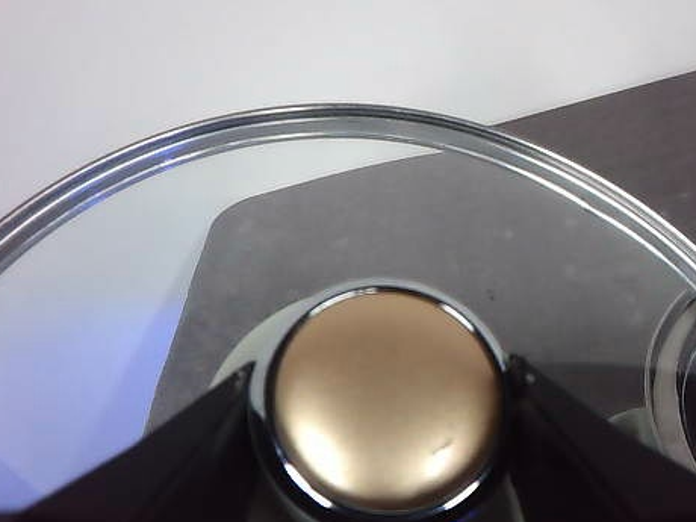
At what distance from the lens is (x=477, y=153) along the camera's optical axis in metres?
0.188

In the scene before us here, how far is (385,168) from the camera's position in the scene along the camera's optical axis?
87.9 cm

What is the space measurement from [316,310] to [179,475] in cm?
3.4

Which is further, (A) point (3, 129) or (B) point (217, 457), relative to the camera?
(A) point (3, 129)

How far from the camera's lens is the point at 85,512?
0.081 meters

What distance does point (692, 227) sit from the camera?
0.621 metres

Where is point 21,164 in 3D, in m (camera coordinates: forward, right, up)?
(0.875, -0.403, 0.121)

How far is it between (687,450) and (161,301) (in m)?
0.737

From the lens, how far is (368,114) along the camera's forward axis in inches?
7.52

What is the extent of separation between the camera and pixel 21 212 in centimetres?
17.5

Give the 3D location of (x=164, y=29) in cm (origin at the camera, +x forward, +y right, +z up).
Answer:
(76.0, -20.1, 25.4)

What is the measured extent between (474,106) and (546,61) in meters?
0.097

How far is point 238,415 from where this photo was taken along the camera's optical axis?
0.109m

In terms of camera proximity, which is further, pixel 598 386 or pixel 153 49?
pixel 153 49

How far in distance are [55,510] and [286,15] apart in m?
0.731

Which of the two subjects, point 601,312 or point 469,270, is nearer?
point 601,312

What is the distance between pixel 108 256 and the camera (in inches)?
35.79
